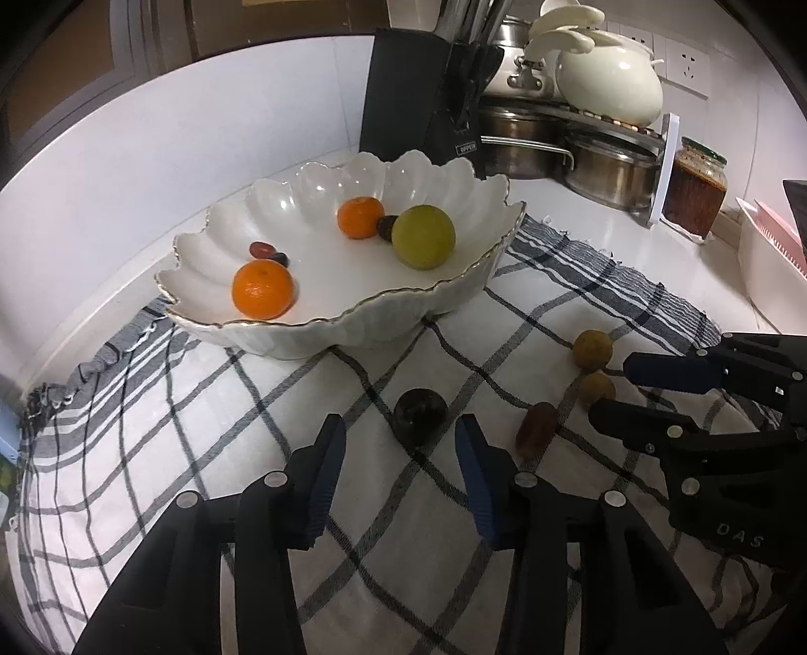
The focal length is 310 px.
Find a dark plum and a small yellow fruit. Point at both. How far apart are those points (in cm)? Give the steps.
Dark plum: at (420, 416), depth ~ 14.2 cm
Small yellow fruit: at (598, 387), depth ~ 14.1 cm
Difference across the image ~ 9.8 cm
Depth difference = 14.2 - 14.1 = 0.1 cm
Total distance = sqrt(difference across the image**2 + depth difference**2) = sqrt(9.8**2 + 0.1**2) = 9.8 cm
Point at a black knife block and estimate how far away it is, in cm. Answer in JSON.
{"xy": [429, 101], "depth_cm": 24.2}
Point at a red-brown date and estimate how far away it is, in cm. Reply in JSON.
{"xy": [537, 429], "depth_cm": 13.6}
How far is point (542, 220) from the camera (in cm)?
28.9
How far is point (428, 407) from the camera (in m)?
0.144
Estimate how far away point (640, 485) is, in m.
0.113
